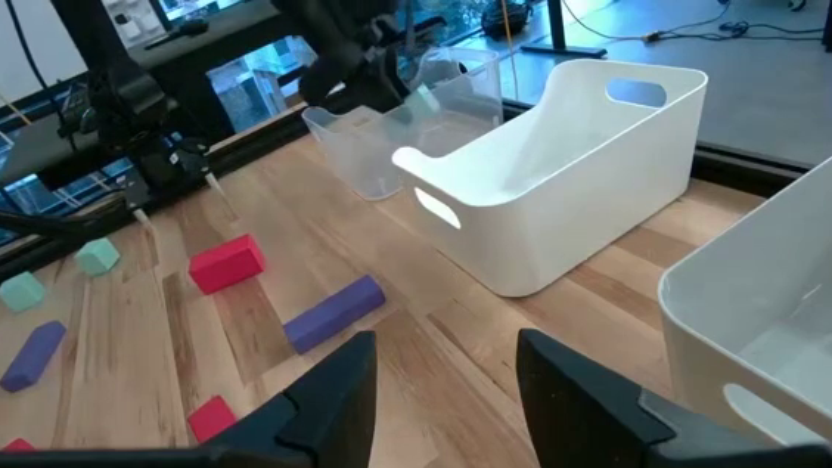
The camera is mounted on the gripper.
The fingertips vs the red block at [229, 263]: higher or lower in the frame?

In the frame, the fingertips appear lower than the red block at [229, 263].

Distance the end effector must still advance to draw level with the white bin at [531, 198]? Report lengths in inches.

About 6.8 inches, forward only.

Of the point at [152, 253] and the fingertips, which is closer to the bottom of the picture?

The fingertips are closer to the bottom edge than the point at [152, 253].

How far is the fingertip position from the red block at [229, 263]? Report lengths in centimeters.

Roughly 37.5 centimeters.

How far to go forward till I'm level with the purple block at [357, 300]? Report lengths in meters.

Approx. 0.228 meters.

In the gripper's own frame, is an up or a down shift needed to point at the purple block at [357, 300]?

You'd move down.

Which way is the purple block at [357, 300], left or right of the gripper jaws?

The answer is left.

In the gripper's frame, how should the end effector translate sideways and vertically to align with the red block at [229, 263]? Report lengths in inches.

Go 6.9 inches left and 3.8 inches down.

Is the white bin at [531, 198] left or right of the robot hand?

Right!

